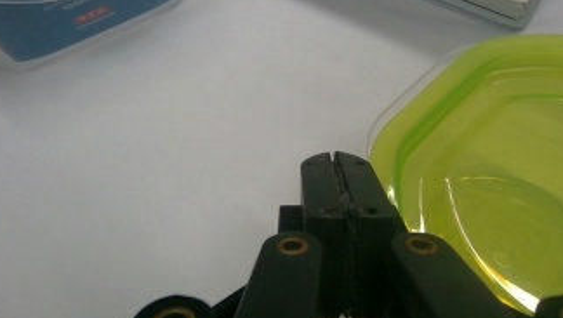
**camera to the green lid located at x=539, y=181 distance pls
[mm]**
~155 mm

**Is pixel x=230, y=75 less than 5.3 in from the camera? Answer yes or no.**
no

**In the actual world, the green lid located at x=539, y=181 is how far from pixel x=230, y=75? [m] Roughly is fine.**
~0.16 m

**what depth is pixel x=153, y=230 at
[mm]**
~169 mm

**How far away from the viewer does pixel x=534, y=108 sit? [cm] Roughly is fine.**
~17 cm

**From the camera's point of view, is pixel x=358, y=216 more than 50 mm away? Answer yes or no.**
yes

